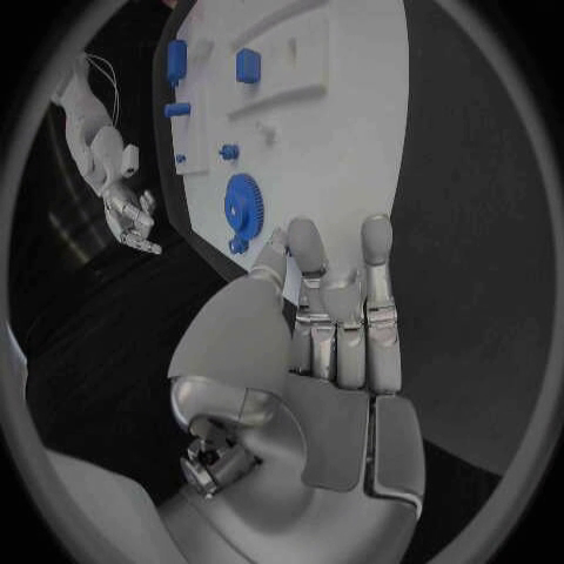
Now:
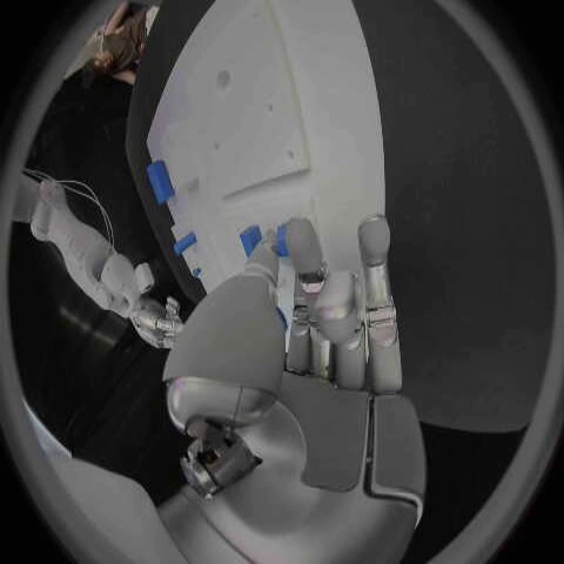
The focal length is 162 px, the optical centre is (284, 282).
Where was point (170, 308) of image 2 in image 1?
[145, 202]
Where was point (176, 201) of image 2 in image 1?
[185, 83]
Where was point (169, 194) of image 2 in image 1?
[180, 73]
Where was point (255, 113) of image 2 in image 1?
out of view
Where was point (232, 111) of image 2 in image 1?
out of view
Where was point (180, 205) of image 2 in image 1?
[187, 85]
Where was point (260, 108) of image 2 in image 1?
out of view
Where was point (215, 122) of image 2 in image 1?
out of view
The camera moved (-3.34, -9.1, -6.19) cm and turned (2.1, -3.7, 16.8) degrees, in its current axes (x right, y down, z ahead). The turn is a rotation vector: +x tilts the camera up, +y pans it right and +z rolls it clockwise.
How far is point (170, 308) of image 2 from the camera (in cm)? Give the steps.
Same point in image 1: (145, 202)
Lens distortion: too large to triangulate
Depth ≈ 34.0 cm
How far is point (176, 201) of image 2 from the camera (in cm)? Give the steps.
Same point in image 1: (185, 83)
Lens distortion: too large to triangulate
Depth ≈ 24.9 cm
